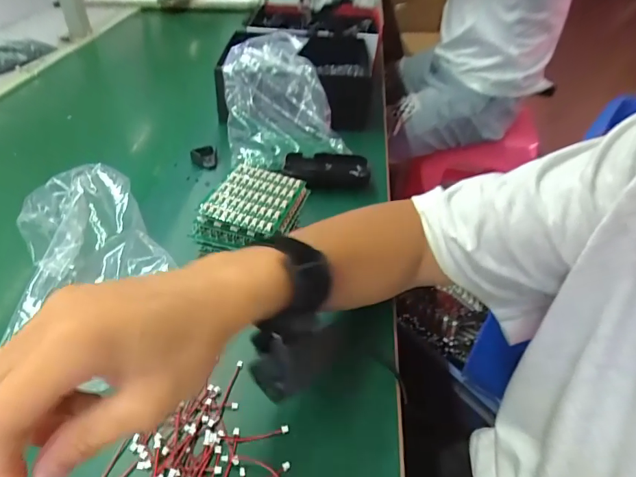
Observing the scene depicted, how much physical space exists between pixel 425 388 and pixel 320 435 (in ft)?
1.829

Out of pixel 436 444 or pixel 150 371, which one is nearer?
pixel 150 371

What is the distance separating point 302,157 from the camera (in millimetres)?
553

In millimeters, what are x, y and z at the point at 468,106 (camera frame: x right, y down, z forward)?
(394, -351, 1128)

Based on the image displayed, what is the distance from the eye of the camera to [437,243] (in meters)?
0.331

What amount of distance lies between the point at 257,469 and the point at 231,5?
4.852 ft

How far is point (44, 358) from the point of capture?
0.486 ft

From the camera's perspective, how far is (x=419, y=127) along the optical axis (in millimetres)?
1132

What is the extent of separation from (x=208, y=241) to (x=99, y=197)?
11.2cm

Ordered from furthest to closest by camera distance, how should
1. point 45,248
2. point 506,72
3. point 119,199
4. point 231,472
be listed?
point 506,72 > point 119,199 > point 45,248 > point 231,472

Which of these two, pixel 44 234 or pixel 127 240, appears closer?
pixel 44 234

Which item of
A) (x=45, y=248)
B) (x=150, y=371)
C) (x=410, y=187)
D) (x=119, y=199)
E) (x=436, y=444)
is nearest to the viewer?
(x=150, y=371)

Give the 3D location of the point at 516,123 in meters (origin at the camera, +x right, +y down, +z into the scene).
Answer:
(0.536, -0.314, 1.173)

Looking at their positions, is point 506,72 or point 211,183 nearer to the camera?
point 211,183

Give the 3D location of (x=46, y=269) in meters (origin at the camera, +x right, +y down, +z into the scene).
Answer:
(-0.243, 0.028, 0.345)

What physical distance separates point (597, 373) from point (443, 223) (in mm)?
138

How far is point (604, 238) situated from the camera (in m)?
0.260

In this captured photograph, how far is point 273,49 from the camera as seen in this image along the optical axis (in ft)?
1.956

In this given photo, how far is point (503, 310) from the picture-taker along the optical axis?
362mm

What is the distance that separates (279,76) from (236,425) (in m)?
0.473

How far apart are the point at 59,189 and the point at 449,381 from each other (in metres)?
0.729

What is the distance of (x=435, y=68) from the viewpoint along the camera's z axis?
1214 millimetres

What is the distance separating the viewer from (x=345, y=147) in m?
0.577
